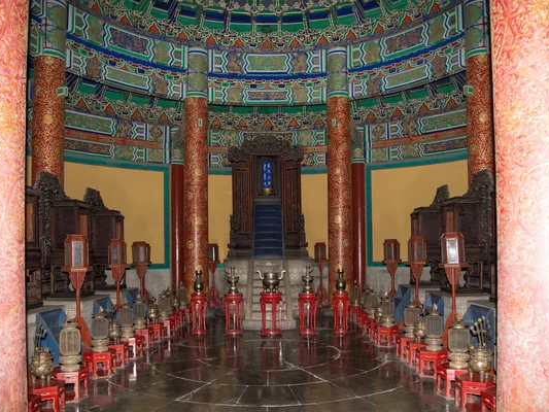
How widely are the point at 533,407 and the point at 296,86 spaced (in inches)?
436

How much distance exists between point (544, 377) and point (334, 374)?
3.35 meters

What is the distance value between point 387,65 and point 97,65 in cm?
640

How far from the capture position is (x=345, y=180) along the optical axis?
1191 cm

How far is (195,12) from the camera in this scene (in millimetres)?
12579

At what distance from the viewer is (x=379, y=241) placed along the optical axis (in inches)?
553

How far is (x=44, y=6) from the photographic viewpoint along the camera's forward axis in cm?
964

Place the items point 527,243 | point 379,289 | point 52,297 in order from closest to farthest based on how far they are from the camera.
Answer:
point 527,243
point 52,297
point 379,289

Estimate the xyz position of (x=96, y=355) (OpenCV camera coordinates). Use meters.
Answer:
(-1.95, 1.64, 5.90)

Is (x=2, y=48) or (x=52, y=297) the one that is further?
(x=52, y=297)

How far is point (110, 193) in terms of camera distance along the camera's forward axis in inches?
521

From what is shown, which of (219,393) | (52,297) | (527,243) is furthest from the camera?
(52,297)

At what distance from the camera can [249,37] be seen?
13120 millimetres

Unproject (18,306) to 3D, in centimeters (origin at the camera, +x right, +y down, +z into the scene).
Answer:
(-159, 62, 335)

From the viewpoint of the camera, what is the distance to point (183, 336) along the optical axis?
8.68m

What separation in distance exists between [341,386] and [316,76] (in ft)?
29.9

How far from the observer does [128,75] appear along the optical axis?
11953mm

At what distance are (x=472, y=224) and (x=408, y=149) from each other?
18.8 ft

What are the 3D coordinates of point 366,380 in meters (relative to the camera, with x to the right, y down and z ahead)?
(0.99, 1.89, 5.81)

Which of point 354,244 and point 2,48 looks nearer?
point 2,48

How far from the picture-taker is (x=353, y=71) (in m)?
12.7

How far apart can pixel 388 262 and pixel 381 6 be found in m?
6.02
